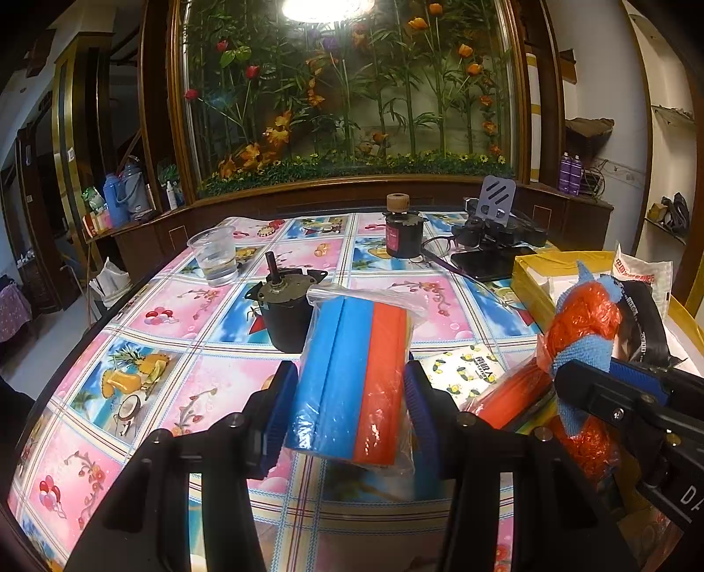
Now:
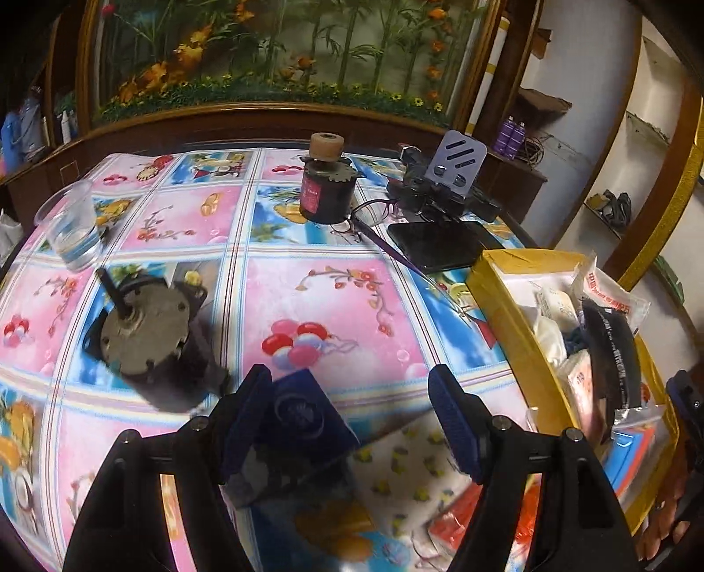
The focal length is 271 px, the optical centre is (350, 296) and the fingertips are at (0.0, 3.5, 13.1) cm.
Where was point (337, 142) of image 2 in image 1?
[404, 198]
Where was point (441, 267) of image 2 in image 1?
[490, 276]
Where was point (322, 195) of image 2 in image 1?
[400, 237]
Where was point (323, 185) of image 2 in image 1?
[399, 230]
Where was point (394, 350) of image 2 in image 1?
[448, 323]
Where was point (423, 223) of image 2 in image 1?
[480, 251]
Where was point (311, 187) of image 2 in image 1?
[391, 232]
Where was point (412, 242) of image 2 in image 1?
[466, 261]
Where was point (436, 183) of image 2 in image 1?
[484, 219]
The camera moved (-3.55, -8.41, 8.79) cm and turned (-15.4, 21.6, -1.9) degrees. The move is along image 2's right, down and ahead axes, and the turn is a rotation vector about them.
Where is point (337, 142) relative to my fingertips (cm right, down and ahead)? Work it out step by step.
Same point in image 1: (404, 198)
Lens distortion: too large to triangulate
Estimated depth: about 23.2 cm
Right of the camera: about -1.3 cm
Down from the camera: about -14.9 cm
From the fingertips = (right, down, depth) - fingertips = (-1.3, -14.9, 23.2) - (0.0, 3.5, 13.1) = (-1.3, -18.4, 10.1) cm
Between the fingers? no
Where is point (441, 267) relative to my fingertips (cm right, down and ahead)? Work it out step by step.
Same point in image 1: (490, 276)
Lens distortion: too large to triangulate
Estimated depth: about 26.4 cm
Right of the camera: about 9.3 cm
Down from the camera: about -2.9 cm
From the fingertips = (right, down, depth) - fingertips = (9.3, -2.9, 26.4) - (0.0, 3.5, 13.1) = (9.3, -6.4, 13.3) cm
Between the fingers? no
